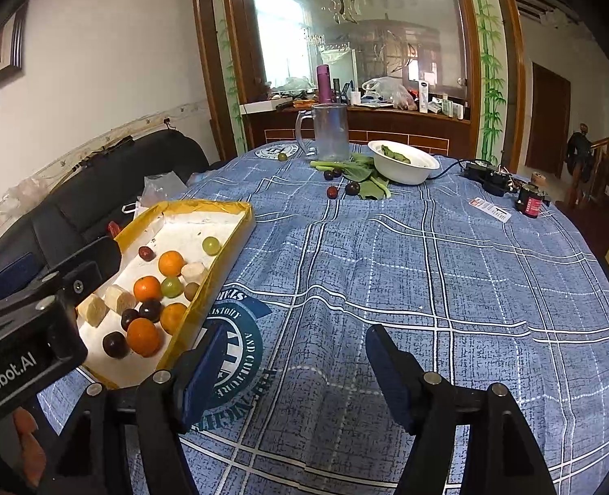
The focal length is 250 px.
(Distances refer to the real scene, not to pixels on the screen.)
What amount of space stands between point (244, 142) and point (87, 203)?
108.5 centimetres

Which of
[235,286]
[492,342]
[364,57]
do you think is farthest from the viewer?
[364,57]

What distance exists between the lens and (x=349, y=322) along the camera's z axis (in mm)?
212

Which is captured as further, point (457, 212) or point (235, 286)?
point (457, 212)

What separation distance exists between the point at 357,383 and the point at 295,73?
1.571m

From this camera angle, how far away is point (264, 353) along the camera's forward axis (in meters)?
0.197

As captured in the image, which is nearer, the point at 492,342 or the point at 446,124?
the point at 492,342

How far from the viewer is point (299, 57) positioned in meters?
1.157

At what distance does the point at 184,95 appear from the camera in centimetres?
132.4

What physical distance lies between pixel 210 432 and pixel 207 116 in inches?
74.90

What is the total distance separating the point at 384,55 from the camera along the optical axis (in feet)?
3.241

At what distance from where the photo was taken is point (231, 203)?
360 mm

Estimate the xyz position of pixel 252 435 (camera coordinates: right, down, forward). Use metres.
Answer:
(-0.035, 0.130, 0.135)

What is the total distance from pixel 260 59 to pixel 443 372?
1679 millimetres

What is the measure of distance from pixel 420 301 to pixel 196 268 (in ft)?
0.819

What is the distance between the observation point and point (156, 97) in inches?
44.71

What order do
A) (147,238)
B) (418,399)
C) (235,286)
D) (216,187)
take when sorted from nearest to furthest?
(418,399), (235,286), (147,238), (216,187)

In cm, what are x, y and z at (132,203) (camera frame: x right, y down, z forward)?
(-76.1, -20.6, 91.0)

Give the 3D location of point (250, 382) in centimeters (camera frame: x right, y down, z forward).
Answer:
(-4.2, 10.6, 17.4)

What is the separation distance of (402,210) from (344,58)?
1.229 meters

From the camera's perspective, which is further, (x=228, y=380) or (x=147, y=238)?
(x=147, y=238)

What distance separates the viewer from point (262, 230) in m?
0.357

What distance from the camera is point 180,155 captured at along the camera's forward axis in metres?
1.181
